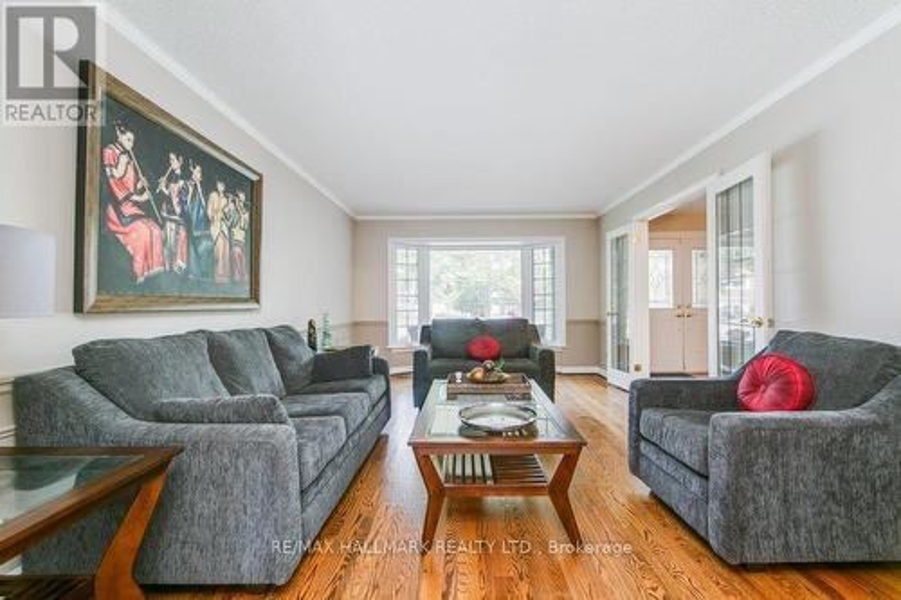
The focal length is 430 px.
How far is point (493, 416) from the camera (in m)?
2.117
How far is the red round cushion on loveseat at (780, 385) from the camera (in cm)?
201.8
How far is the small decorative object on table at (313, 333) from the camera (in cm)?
410.5
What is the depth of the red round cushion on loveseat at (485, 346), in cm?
446.5
